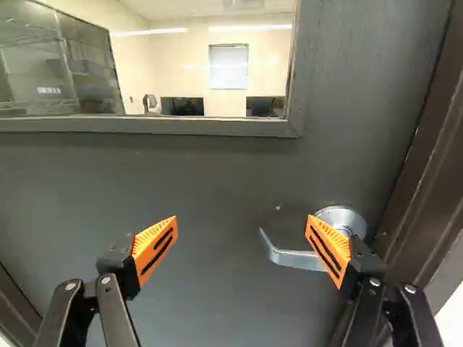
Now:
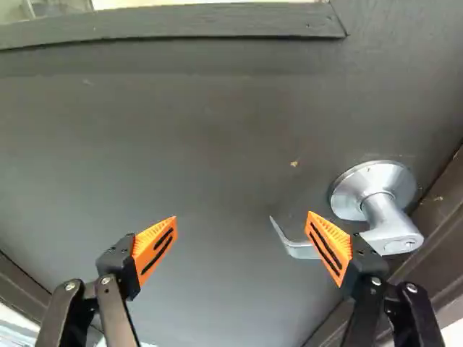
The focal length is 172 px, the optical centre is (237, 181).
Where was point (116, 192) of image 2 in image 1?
hidden
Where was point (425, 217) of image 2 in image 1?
[380, 248]
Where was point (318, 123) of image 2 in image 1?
[290, 183]
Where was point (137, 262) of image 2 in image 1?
on the gripper
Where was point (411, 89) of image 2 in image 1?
[346, 163]
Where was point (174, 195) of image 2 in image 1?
[188, 235]
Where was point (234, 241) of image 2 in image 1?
[236, 273]
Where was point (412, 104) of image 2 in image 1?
[349, 171]
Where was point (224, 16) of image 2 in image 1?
[227, 128]
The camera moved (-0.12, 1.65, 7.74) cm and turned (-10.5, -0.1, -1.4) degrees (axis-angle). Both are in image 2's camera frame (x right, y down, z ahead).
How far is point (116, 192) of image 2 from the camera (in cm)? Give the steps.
Match in image 1: hidden, so can't triangulate
Depth ~ 24.6 cm
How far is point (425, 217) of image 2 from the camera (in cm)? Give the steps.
Match in image 1: (380, 248)
Lens distortion: too large to triangulate
Depth ~ 18.6 cm
